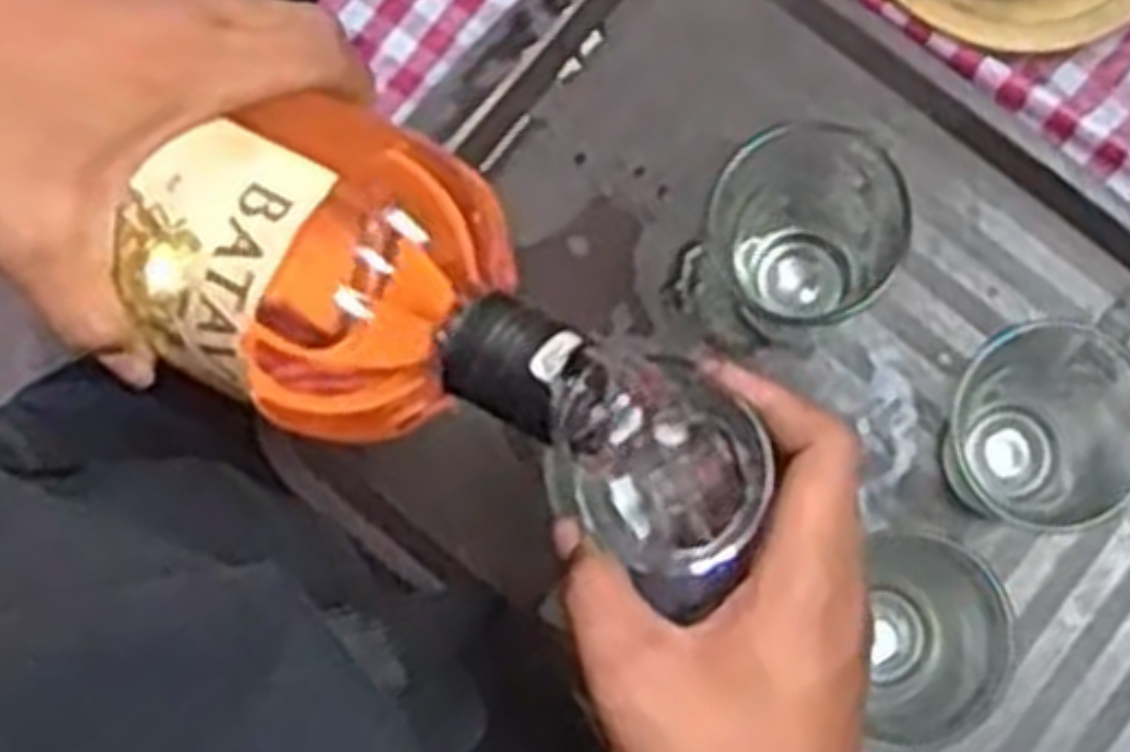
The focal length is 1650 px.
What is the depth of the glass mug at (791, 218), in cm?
66.4
